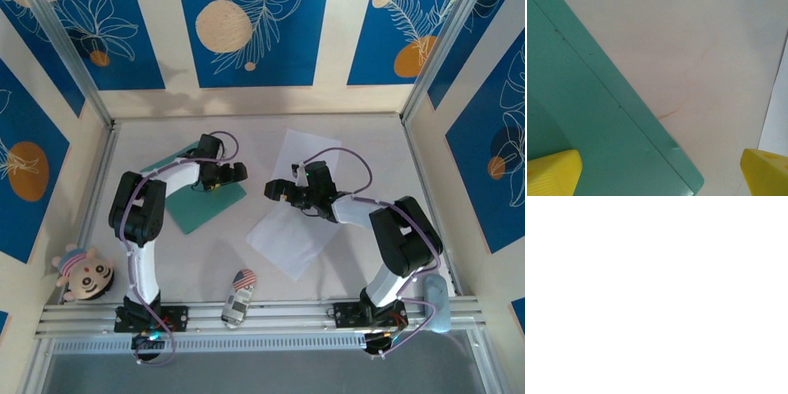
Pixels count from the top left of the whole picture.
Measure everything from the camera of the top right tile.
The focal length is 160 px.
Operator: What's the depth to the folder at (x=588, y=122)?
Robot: Depth: 9.5 centimetres.
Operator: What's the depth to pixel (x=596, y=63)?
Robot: Depth: 9.4 centimetres.
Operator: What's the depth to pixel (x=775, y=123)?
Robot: Depth: 17.3 centimetres.
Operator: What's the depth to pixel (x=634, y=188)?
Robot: Depth: 11.0 centimetres.
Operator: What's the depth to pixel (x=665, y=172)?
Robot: Depth: 12.0 centimetres.
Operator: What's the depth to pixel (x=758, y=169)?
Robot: Depth: 7.9 centimetres.
